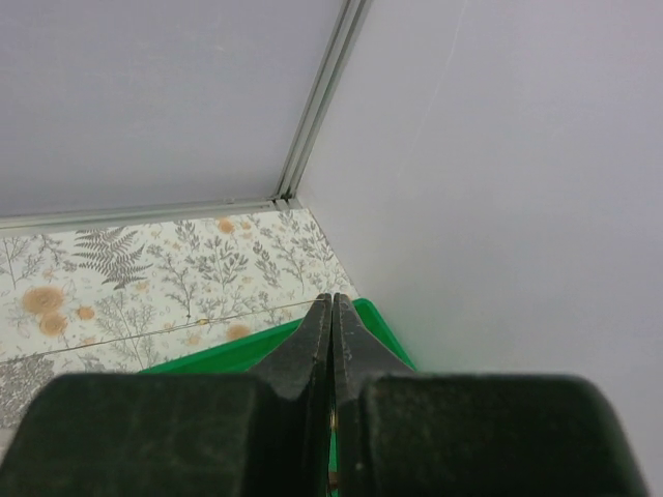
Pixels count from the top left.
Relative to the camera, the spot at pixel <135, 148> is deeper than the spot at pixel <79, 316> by 111 millimetres.
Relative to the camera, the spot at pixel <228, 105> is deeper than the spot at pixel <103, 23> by 171 millimetres.
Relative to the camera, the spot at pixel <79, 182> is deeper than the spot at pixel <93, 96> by 92 millimetres.
